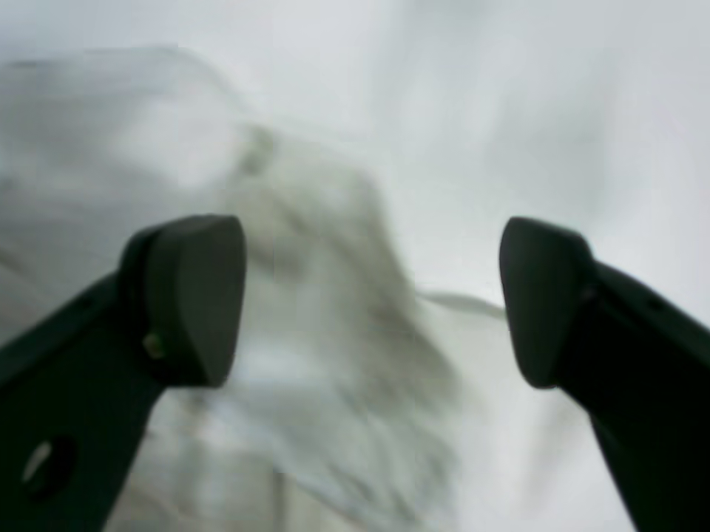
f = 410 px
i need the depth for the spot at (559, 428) The camera is 20.4 centimeters from the spot at (559, 428).
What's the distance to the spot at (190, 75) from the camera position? 19.4 centimeters from the camera.
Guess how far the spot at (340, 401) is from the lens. Approximately 20.4 centimeters.
